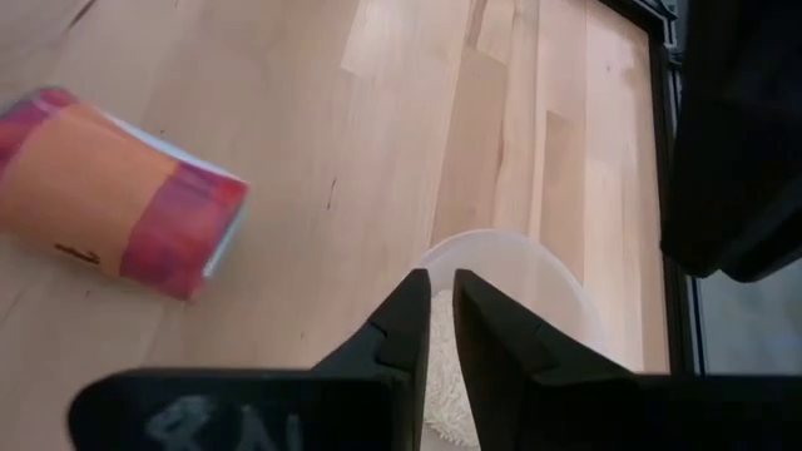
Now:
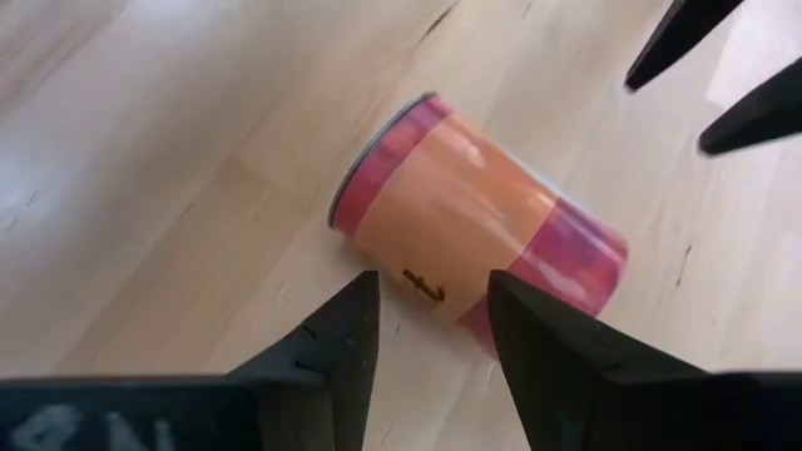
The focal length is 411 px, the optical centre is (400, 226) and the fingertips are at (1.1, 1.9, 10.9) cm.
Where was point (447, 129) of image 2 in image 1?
[69, 118]
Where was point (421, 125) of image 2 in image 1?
[34, 118]
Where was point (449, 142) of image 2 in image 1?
[70, 131]
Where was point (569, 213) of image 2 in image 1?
[192, 174]
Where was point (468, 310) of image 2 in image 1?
[120, 264]
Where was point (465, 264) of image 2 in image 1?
[102, 229]
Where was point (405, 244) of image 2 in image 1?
[42, 224]
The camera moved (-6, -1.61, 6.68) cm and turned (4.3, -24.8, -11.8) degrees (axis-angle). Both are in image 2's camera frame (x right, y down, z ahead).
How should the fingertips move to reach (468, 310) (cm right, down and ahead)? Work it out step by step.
Same point in image 1: (120, 264)
Lens distortion: small
Corrected for the turn = (120, 264) rotated by (-4.3, 24.8, 11.8) degrees = (326, 254)
Parallax in x = 326 − 468 = -142 px
Pixels from centre = 326 − 400 = -74 px
Depth = (focal length × move right − pixels from centre × move ahead) ÷ parallax = (411 × (-6) − (-74) × 6.68) ÷ (-142) = (-2466 − (-494.32)) ÷ (-142) = -1971.68 ÷ (-142) = 13.9 cm
Right of the camera = (x − centre x) × depth ÷ focal length = (468 − 400) × 13.9 ÷ 411 = 2.3 cm
Down from the camera = (y − centre y) × depth ÷ focal length = (310 − 226) × 13.9 ÷ 411 = 2.8 cm
Offset = (right, down, depth) − fingertips = (2.3, 2.8, 13.9) − (1.1, 1.9, 10.9) = (1.2, 0.9, 3.0) cm
Between the fingers? no
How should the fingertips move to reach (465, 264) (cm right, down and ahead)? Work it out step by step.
Same point in image 1: (102, 229)
Lens distortion: small
Corrected for the turn = (102, 229) rotated by (-4.3, 24.8, 11.8) degrees = (320, 223)
Parallax in x = 320 − 465 = -145 px
Pixels from centre = 320 − 400 = -80 px
Depth = (focal length × move right − pixels from centre × move ahead) ÷ parallax = (411 × (-6) − (-80) × 6.68) ÷ (-145) = (-2466 − (-534.4)) ÷ (-145) = -1931.6 ÷ (-145) = 13.3 cm
Right of the camera = (x − centre x) × depth ÷ focal length = (465 − 400) × 13.3 ÷ 411 = 2.1 cm
Down from the camera = (y − centre y) × depth ÷ focal length = (264 − 226) × 13.3 ÷ 411 = 1.2 cm
Offset = (right, down, depth) − fingertips = (2.1, 1.2, 13.3) − (1.1, 1.9, 10.9) = (1.0, -0.7, 2.4) cm
Between the fingers? no
